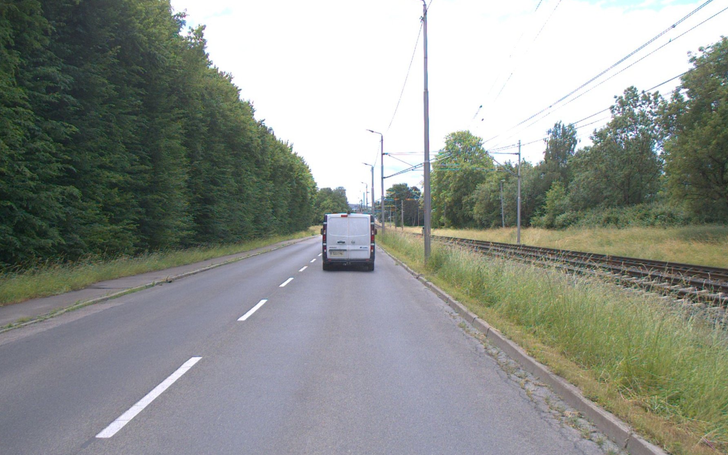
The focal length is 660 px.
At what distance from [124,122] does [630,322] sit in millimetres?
22401

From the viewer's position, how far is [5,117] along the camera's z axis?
722 inches

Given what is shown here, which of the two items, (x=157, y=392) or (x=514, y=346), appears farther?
(x=514, y=346)

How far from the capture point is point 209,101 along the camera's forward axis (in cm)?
3871

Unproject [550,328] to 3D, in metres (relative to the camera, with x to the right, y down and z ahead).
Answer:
(2.61, 1.34, 9.18)

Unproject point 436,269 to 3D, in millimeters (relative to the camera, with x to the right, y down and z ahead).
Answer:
(2284, 1258, 20787)

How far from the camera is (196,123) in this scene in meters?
36.9

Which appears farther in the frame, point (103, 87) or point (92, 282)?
point (103, 87)

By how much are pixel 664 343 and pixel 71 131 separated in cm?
1865

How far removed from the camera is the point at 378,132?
55.2 m

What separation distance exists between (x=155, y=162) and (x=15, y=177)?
11.5m

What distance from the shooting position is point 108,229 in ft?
78.8

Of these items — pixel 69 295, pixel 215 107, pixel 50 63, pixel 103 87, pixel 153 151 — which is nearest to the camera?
pixel 69 295

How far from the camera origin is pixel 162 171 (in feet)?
99.6

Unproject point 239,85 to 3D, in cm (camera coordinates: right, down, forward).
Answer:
(-837, -908, 4436)

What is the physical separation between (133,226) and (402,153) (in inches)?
1309

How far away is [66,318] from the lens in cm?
1147

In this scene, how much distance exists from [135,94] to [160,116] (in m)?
3.83

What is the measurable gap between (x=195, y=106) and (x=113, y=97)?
37.8 ft

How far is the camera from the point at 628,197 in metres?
68.5

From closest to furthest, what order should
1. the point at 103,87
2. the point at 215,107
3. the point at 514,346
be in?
the point at 514,346 < the point at 103,87 < the point at 215,107

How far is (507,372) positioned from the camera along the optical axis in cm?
695

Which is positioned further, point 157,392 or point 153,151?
point 153,151
